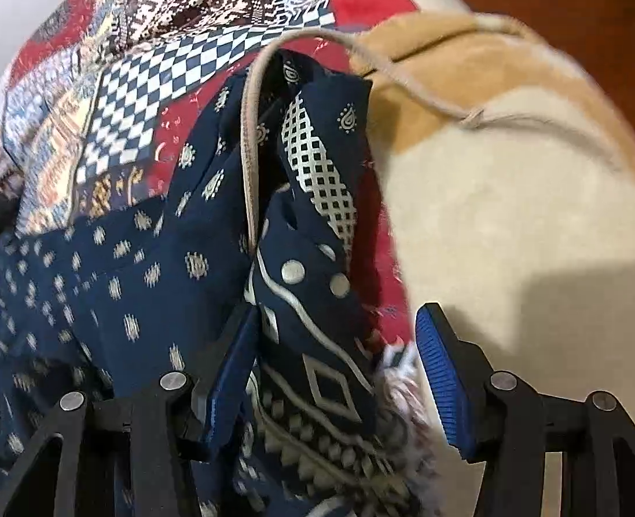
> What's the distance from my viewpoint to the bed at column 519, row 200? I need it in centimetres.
12.0 cm or so.
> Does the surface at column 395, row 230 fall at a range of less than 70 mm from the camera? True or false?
false
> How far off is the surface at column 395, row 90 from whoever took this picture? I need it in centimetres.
Maybe 15.6 cm.
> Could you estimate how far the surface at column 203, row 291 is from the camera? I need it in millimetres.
It's roughly 133 mm from the lens.
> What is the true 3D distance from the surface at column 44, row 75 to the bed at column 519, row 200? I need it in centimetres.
My estimate is 73.1 cm.
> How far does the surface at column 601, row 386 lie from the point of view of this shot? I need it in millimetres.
The depth is 90 mm.
